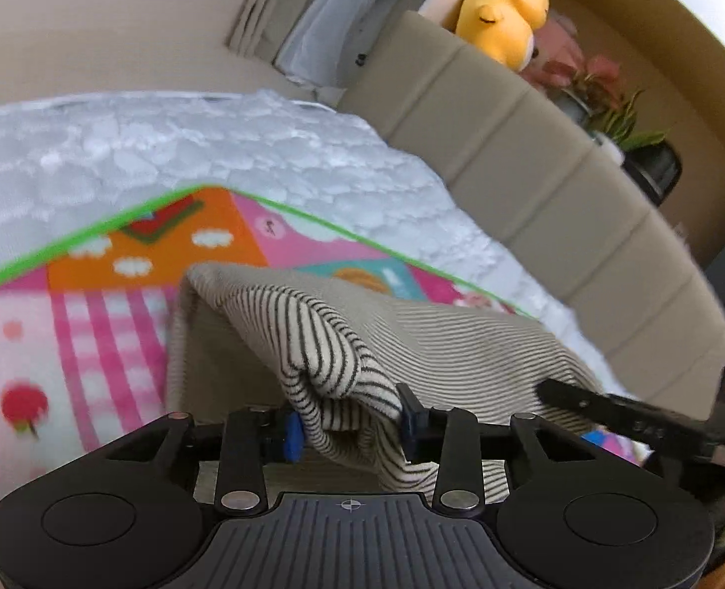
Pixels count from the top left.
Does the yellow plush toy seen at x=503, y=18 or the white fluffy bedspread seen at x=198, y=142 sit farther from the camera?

yellow plush toy

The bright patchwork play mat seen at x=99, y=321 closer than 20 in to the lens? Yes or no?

yes

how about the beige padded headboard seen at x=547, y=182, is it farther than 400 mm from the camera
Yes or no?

yes

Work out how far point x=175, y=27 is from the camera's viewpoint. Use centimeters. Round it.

99

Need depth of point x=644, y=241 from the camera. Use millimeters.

633

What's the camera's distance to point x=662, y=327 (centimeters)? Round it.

65

